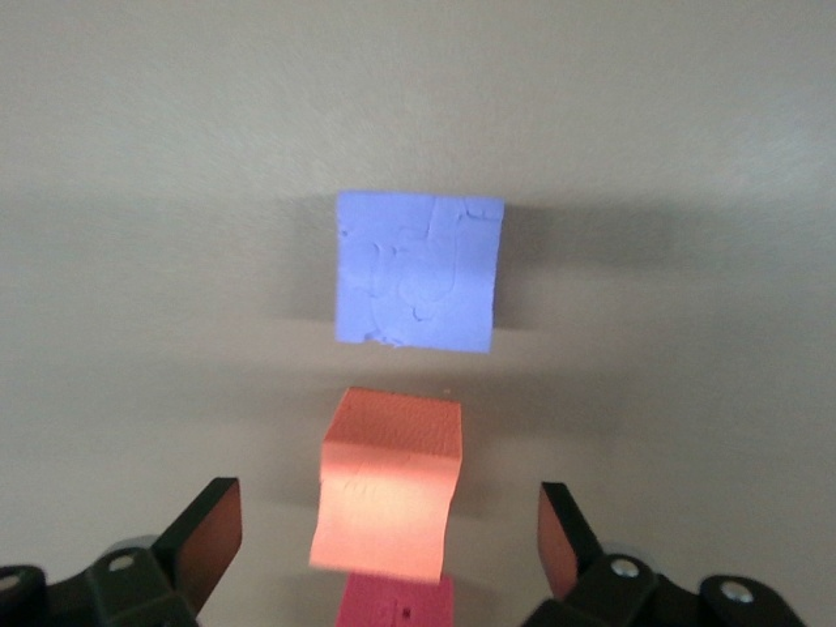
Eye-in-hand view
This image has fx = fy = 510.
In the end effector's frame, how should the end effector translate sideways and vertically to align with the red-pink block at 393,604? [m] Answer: 0.005 meters left, 0.100 meters down.
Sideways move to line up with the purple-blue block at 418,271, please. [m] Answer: 0.009 meters right.
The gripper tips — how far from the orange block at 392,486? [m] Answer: ~0.054 meters.
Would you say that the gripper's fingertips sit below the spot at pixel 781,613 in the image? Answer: No.
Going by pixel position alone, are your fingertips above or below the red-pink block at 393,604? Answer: Above.
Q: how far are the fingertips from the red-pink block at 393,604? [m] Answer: ~0.140 meters.
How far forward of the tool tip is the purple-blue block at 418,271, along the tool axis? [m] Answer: ~0.036 meters.
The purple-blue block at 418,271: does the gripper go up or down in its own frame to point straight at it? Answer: Up.
